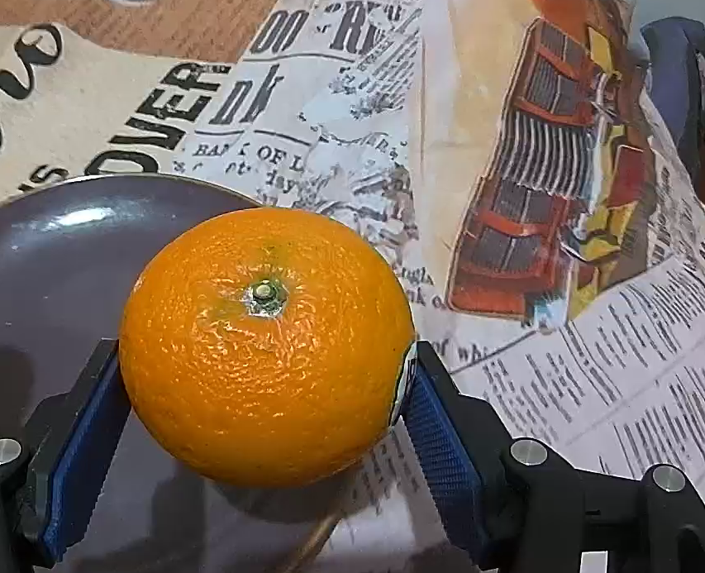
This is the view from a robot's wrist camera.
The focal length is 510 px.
please estimate depth for pixel (53, 237)
A rough figure will do.
=> roughly 0.19 m
How long would a straight line from pixel (486, 305) to pixel (553, 16) be? A rough figure will do.
=> roughly 0.26 m
Is pixel (486, 305) nearer to the camera than pixel (356, 280), or the other way round?
=> pixel (356, 280)
